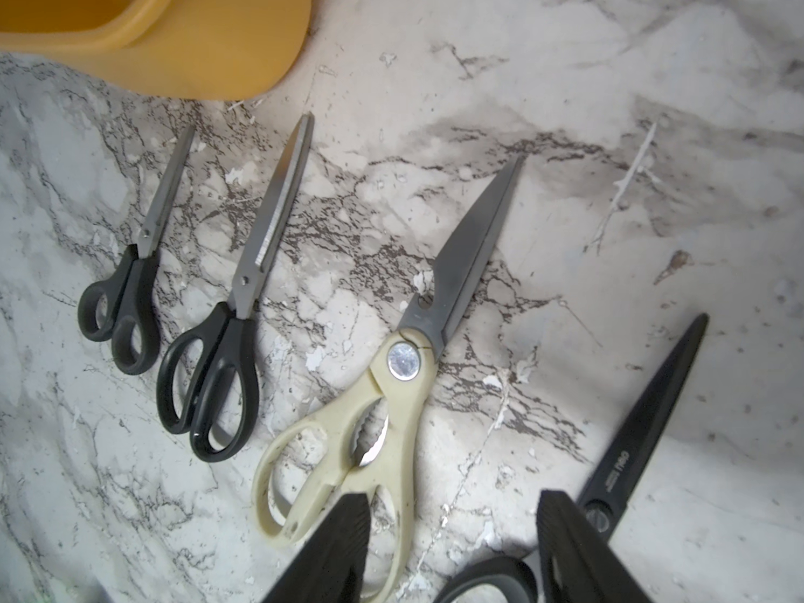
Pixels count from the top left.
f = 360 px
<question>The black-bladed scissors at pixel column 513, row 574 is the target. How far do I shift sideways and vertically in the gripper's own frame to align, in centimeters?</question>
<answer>Right by 2.7 centimeters / down by 5.4 centimeters.</answer>
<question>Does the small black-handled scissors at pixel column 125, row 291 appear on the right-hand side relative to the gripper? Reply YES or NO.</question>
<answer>NO.</answer>
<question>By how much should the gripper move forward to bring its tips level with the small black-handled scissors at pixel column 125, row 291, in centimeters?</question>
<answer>~12.2 centimeters.</answer>
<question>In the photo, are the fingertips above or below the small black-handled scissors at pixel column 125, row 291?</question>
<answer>Below.</answer>
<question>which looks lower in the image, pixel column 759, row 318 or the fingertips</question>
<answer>The fingertips.</answer>
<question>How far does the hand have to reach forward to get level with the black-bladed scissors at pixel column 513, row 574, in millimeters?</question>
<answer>~18 millimeters.</answer>
